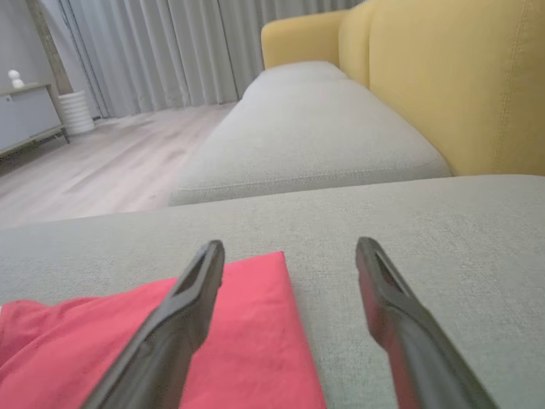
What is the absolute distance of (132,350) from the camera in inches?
2.66

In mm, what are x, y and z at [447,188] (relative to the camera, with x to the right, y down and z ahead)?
(221, -21, 409)

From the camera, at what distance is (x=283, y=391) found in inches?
6.49

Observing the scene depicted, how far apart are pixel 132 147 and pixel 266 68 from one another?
1240 mm

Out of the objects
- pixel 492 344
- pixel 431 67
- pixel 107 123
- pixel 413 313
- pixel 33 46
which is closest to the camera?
pixel 413 313

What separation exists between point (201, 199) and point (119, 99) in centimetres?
367.4

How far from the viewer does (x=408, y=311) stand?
0.246ft

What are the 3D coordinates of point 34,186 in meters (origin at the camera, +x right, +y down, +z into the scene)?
(-1.381, -0.106, 1.963)

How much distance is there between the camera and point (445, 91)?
2.168ft

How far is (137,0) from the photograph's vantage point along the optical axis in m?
3.337

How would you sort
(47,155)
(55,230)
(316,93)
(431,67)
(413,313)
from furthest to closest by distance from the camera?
(47,155) → (316,93) → (431,67) → (55,230) → (413,313)

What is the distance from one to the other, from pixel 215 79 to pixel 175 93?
0.483 metres

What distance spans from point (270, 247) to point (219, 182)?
0.338m

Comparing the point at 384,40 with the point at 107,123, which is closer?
the point at 384,40

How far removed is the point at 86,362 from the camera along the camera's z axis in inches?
7.50

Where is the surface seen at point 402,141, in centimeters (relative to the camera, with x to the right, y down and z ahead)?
(25.8, -12.5, 65.7)

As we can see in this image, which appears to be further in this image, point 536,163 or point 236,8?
point 236,8

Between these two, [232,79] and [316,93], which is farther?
[232,79]

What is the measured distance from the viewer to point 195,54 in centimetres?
352.4

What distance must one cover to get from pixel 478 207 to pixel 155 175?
1672 mm

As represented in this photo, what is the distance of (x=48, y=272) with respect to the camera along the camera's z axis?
0.344 m

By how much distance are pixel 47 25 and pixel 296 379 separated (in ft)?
12.385

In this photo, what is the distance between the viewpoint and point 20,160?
2597 mm
